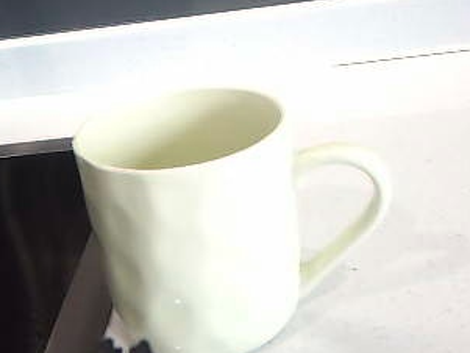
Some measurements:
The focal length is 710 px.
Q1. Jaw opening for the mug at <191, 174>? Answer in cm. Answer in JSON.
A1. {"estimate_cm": 11.5}

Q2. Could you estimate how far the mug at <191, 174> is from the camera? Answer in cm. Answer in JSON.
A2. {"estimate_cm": 25.1}

